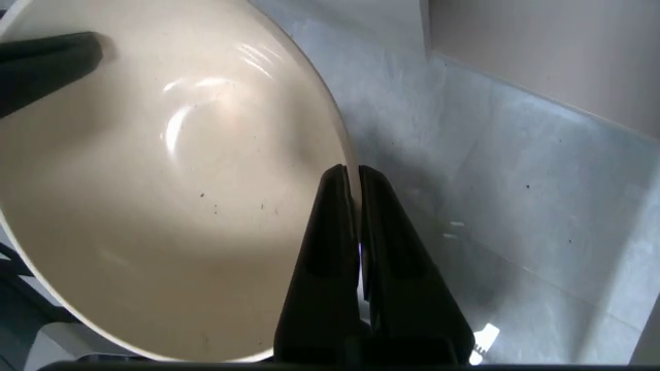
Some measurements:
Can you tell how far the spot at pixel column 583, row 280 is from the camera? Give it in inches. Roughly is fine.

~22 inches

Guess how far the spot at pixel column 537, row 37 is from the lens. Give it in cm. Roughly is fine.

~46 centimeters

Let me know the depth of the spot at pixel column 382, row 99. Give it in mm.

~659 millimeters

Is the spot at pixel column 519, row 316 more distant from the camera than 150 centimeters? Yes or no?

no

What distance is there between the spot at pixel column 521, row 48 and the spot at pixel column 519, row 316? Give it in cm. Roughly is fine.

~46 centimeters

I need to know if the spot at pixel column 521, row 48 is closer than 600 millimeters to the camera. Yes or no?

yes

